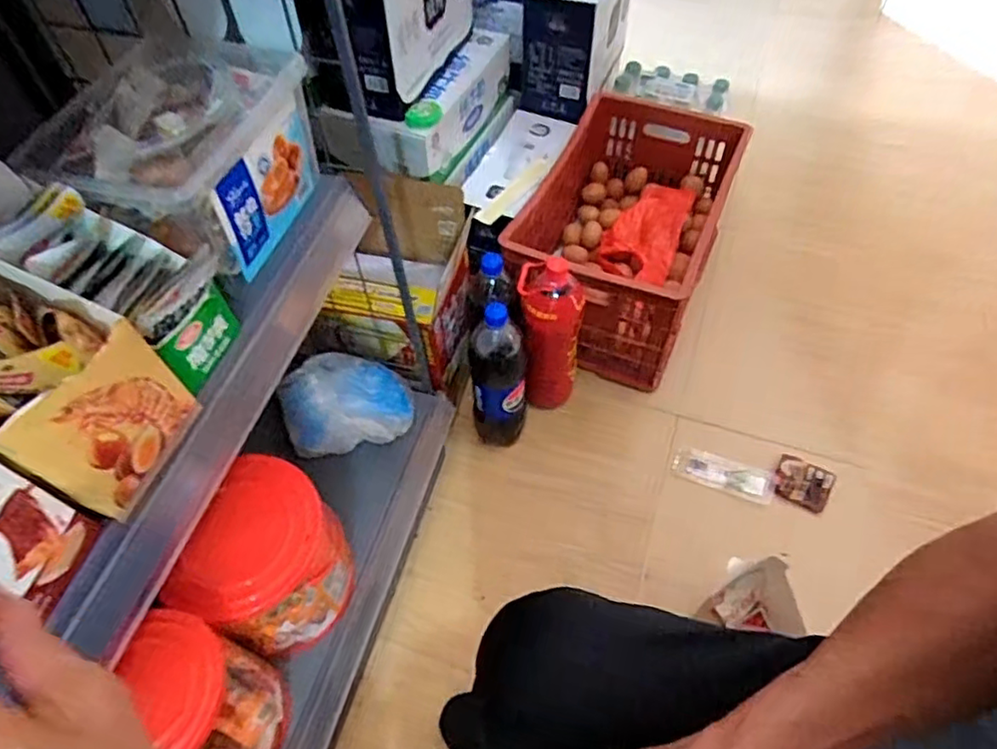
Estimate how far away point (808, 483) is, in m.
0.993
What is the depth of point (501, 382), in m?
0.918
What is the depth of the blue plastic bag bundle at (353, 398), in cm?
86.3
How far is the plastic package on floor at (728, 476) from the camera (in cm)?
102.0
